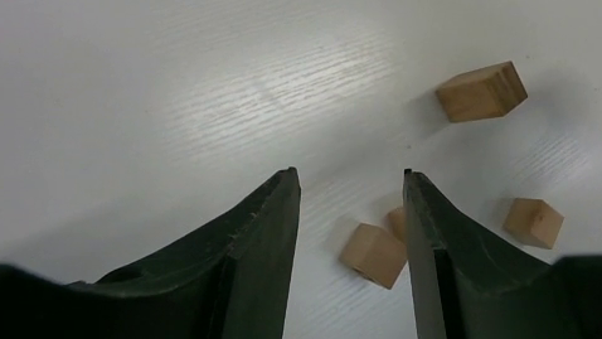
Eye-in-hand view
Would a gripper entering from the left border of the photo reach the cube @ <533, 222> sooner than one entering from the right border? No
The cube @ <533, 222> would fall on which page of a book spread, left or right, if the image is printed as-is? Right
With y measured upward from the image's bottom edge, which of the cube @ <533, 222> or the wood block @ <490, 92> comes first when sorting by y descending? The wood block
